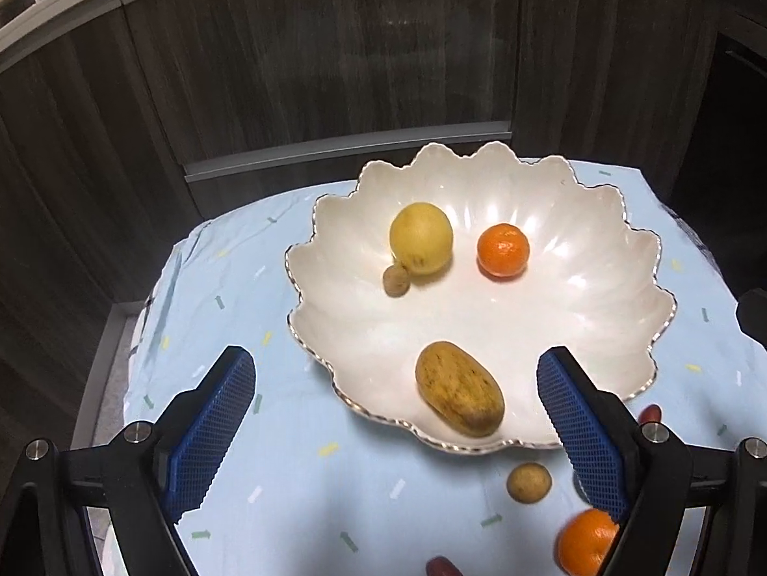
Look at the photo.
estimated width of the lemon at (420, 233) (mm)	50
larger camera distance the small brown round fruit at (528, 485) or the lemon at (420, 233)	lemon
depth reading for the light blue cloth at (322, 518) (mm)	207
